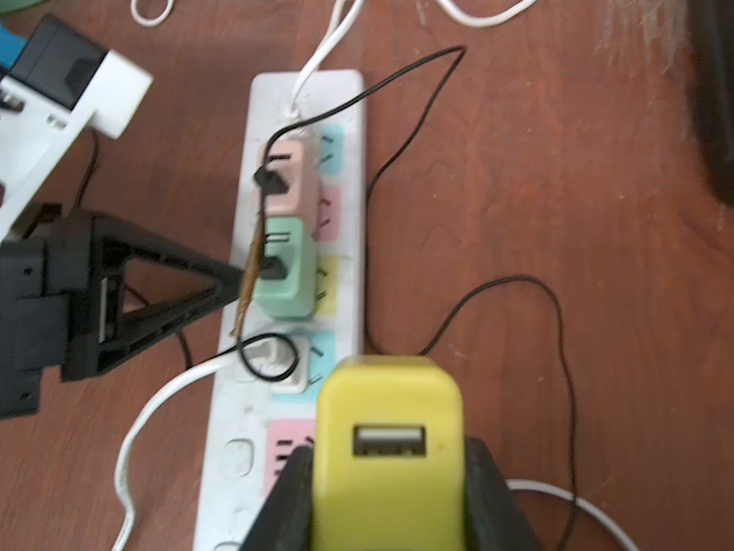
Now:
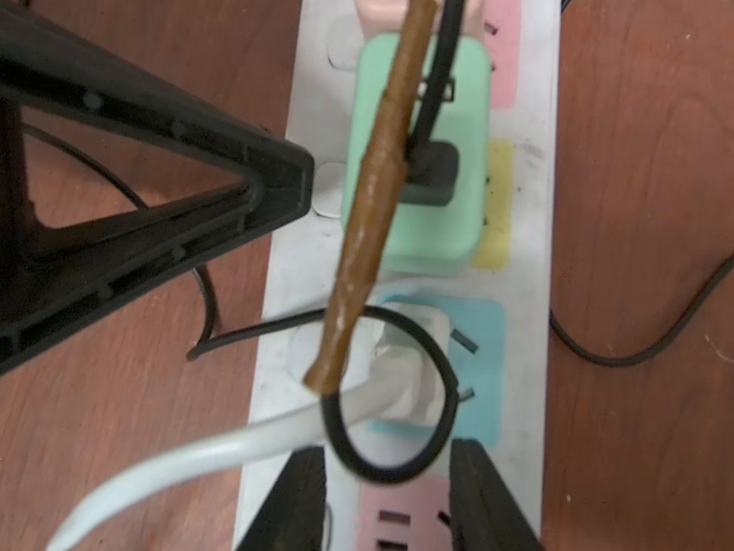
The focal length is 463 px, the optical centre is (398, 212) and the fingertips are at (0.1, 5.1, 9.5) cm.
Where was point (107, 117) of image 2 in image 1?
[166, 262]
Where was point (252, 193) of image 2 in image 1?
[218, 288]
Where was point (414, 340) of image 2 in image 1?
[285, 341]
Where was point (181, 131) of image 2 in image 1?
[191, 265]
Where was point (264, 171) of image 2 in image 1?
[223, 279]
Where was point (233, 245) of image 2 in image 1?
[208, 312]
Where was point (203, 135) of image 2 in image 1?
[199, 266]
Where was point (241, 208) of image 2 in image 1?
[213, 295]
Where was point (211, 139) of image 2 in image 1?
[202, 267]
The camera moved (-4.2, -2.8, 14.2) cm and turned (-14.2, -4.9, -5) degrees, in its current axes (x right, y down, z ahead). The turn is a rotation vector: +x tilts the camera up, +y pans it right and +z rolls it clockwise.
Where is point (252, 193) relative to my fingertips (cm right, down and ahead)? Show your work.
Same point in image 1: (218, 288)
Lens distortion: small, but non-square pixels can throw off triangulation
Estimated depth ≈ 10.9 cm
Right of the camera = (x - centre x) * depth / focal length = (252 - 398) * 10.9 / 463 = -3.4 cm
Down from the camera = (y - centre y) * depth / focal length = (193 - 212) * 10.9 / 463 = -0.4 cm
From the fingertips = (right, down, depth) - fingertips = (-3.4, -0.4, 10.9) - (0.1, 5.1, 9.5) = (-3.5, -5.5, 1.4) cm
Between the fingers? no
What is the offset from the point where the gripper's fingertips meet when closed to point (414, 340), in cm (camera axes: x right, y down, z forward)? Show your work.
Same point in image 1: (285, 341)
Lens distortion: small, but non-square pixels can throw off triangulation
Estimated depth ≈ 10.9 cm
Right of the camera ≈ 0.4 cm
Down from the camera ≈ 2.8 cm
From the fingertips = (right, down, depth) - fingertips = (0.4, 2.8, 10.9) - (0.1, 5.1, 9.5) = (0.3, -2.3, 1.4) cm
Between the fingers? no
